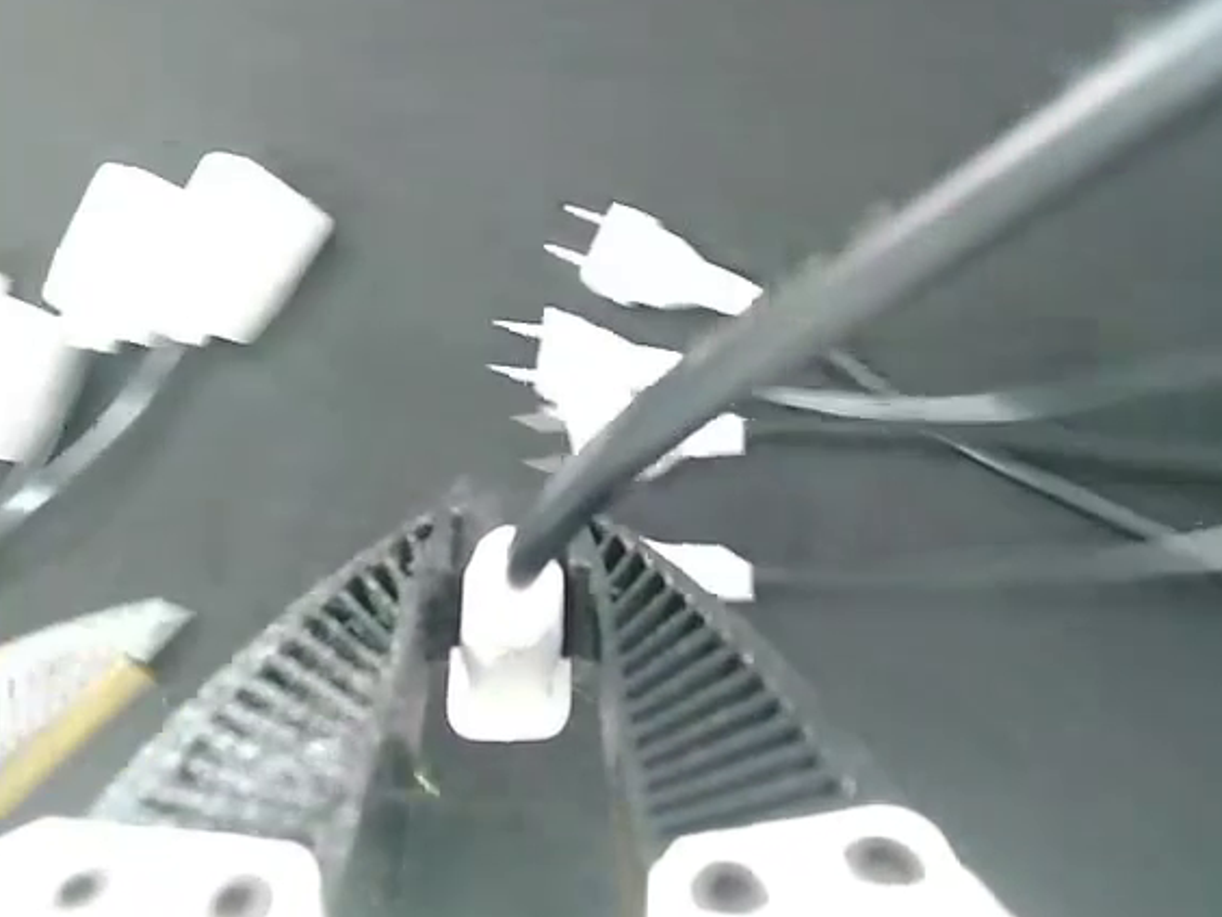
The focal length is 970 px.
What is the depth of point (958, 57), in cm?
25.1
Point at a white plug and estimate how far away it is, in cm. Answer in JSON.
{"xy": [638, 263], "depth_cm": 26.2}
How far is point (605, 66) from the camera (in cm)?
27.3
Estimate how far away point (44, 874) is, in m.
0.074
